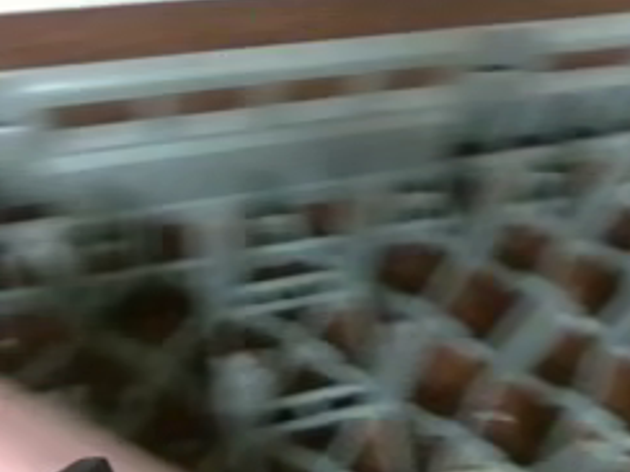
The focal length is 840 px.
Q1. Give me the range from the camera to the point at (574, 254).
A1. 0.367 m

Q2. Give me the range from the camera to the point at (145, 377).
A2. 0.342 m

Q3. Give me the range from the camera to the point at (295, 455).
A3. 0.329 m

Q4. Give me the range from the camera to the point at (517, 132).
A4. 0.375 m

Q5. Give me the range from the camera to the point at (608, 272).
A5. 0.366 m

